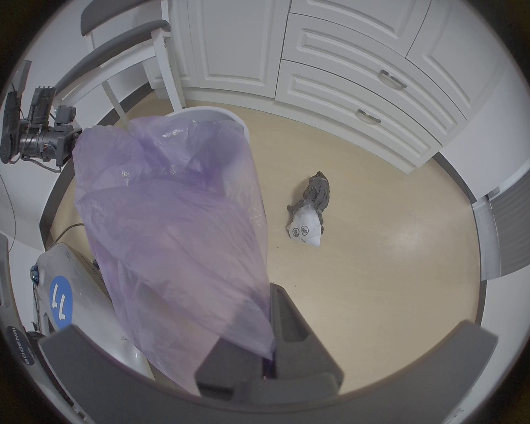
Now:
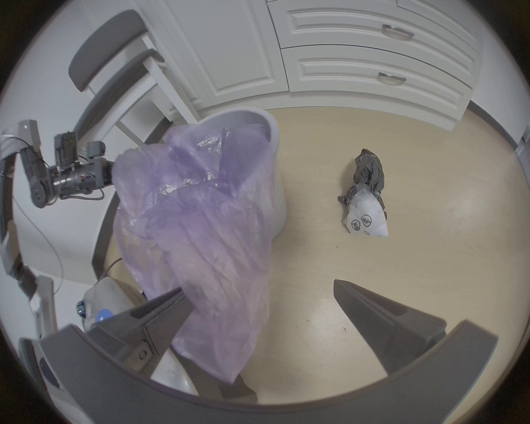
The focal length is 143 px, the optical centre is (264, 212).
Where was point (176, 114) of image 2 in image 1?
[161, 84]
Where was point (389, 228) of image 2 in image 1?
[322, 240]
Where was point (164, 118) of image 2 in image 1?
[147, 84]
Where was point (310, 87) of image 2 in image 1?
[294, 102]
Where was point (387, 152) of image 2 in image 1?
[340, 178]
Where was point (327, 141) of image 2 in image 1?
[292, 155]
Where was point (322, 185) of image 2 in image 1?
[277, 193]
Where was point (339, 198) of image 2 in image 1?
[288, 207]
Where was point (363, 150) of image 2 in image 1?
[319, 172]
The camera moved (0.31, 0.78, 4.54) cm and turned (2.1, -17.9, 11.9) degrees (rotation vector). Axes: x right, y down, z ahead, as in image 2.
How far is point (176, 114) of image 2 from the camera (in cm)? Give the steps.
Same point in image 1: (161, 84)
Lens distortion: too large to triangulate
Depth by eye ≈ 69.4 cm
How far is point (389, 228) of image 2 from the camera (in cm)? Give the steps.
Same point in image 1: (322, 240)
Lens distortion: too large to triangulate
Depth by eye ≈ 28.1 cm
